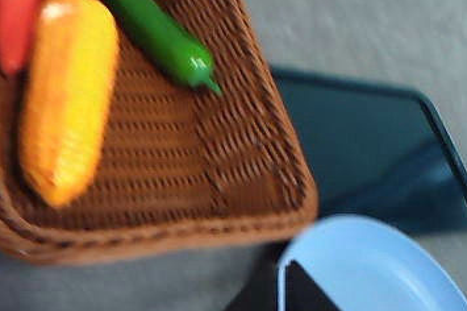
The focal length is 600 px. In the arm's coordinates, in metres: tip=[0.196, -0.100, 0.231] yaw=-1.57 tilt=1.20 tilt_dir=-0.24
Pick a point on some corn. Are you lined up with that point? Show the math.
Corn: at (69, 96)
Going straight down, the gripper lands: below the image
Offset right in the image: about -0.043 m
Offset up in the image: about 0.169 m
Image right, in the arm's axes = (cos(yaw), sin(yaw)) = (cos(-1.57), sin(-1.57)) = (0.001, -1.000)
Image up, in the arm's axes = (-sin(yaw), cos(yaw)) = (1.000, 0.001)
Move = offset right * image right + offset up * image up = -0.043 * (0.001, -1.000) + 0.169 * (1.000, 0.001) = (0.169, 0.043) m
Target = tip + move = (0.196, -0.100) + (0.169, 0.043) = (0.365, -0.057) m
Distance to move = sqrt(0.169^2 + 0.043^2) = 0.174 m
Lined up (within 0.02 m)? 0.174 >= 0.02, so no
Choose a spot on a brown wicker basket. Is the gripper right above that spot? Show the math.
Brown wicker basket: at (247, 181)
Going straight down, the gripper lands: below the image
Offset right in the image: about 0.079 m
Offset up in the image: about 0.186 m
Image right, in the arm's axes = (cos(yaw), sin(yaw)) = (cos(-1.57), sin(-1.57)) = (0.001, -1.000)
Image up, in the arm's axes = (-sin(yaw), cos(yaw)) = (1.000, 0.001)
Move = offset right * image right + offset up * image up = 0.079 * (0.001, -1.000) + 0.186 * (1.000, 0.001) = (0.186, -0.079) m
Target = tip + move = (0.196, -0.100) + (0.186, -0.079) = (0.382, -0.179) m
Distance to move = sqrt(0.186^2 + (-0.079)^2) = 0.202 m
Lined up (within 0.02 m)? 0.202 >= 0.02, so no
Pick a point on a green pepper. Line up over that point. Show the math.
Green pepper: at (146, 15)
Going straight down, the gripper lands: below the image
Offset right in the image: about -0.013 m
Offset up in the image: about 0.283 m
Image right, in the arm's axes = (cos(yaw), sin(yaw)) = (cos(-1.57), sin(-1.57)) = (0.001, -1.000)
Image up, in the arm's axes = (-sin(yaw), cos(yaw)) = (1.000, 0.001)
Move = offset right * image right + offset up * image up = -0.013 * (0.001, -1.000) + 0.283 * (1.000, 0.001) = (0.283, 0.013) m
Target = tip + move = (0.196, -0.100) + (0.283, 0.013) = (0.479, -0.087) m
Distance to move = sqrt(0.283^2 + 0.013^2) = 0.283 m
Lined up to begin with (within 0.02 m)? 0.283 >= 0.02, so no
